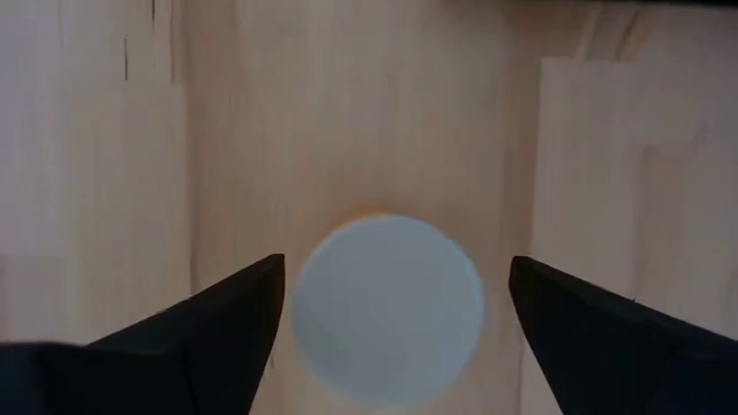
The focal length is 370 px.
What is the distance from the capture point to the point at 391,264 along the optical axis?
8.6cm

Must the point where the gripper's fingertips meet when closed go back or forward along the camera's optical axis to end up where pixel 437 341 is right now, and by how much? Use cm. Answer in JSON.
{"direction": "back", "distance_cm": 2.1}

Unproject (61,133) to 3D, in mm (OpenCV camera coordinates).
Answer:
(-116, -29, 138)

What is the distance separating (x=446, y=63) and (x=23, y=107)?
159mm

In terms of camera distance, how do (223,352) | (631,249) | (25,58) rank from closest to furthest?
(223,352) < (25,58) < (631,249)

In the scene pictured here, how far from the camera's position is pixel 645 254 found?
0.161 metres

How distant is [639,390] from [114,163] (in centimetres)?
17.0

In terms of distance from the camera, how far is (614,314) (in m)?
0.070

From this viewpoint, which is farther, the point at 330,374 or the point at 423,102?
the point at 423,102

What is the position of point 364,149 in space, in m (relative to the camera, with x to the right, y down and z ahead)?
(-0.003, -0.024, 0.147)

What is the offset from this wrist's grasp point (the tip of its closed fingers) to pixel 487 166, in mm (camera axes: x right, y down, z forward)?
(37, -37, 42)

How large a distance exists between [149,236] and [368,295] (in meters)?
0.104

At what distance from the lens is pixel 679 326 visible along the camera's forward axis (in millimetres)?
66

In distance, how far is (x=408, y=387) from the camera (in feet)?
0.293

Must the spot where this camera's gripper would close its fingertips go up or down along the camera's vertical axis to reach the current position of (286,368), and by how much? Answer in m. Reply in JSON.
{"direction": "down", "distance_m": 0.046}

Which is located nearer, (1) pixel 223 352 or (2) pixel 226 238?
(1) pixel 223 352

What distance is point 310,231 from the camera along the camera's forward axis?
5.87 inches

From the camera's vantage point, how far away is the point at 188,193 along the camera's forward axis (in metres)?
0.144

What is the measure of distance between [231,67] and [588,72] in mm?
142

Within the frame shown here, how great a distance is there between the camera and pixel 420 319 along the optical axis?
88mm

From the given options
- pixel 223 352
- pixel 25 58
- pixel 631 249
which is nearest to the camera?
pixel 223 352

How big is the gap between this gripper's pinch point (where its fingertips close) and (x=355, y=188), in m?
0.051

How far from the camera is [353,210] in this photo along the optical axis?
14.9cm

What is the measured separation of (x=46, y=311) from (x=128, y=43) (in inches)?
4.27

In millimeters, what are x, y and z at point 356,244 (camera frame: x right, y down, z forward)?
(-3, 8, 86)

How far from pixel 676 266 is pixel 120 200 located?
23.4 cm

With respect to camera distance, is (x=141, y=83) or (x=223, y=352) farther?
(x=141, y=83)
